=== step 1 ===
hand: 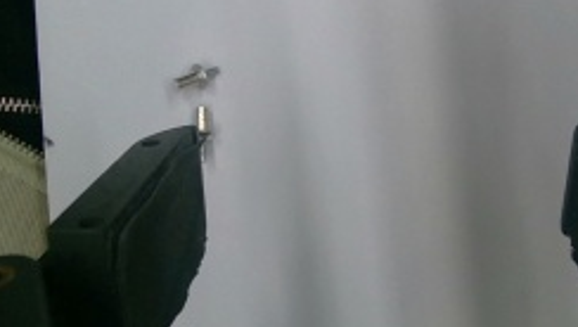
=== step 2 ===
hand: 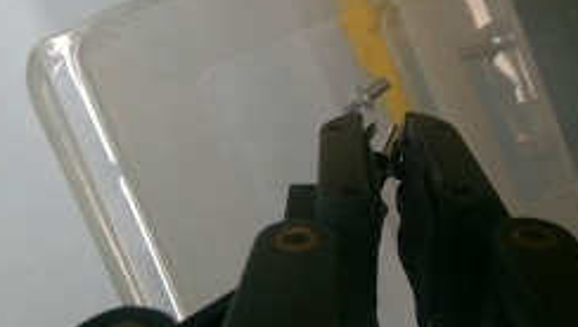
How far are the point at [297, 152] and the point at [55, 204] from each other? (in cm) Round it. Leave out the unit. 13
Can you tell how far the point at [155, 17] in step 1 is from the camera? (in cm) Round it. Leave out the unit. 19
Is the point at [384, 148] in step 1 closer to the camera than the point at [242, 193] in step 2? yes
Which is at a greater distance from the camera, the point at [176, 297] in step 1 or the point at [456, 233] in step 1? point at [456, 233] in step 1
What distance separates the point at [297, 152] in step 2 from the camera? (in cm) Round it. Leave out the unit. 28
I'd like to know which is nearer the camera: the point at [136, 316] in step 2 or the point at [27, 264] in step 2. point at [136, 316] in step 2
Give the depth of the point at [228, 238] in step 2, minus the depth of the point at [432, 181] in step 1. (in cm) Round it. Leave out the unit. 9
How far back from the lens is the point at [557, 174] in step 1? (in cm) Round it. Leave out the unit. 19
